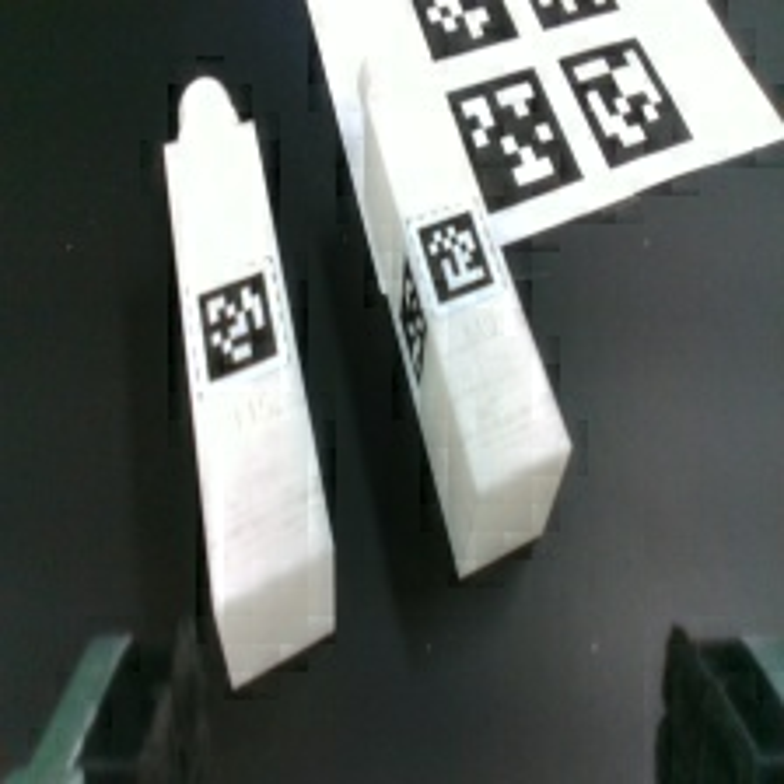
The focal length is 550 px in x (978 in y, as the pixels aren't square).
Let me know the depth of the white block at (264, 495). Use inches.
5.8 inches
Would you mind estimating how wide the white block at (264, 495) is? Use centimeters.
3.0 centimeters
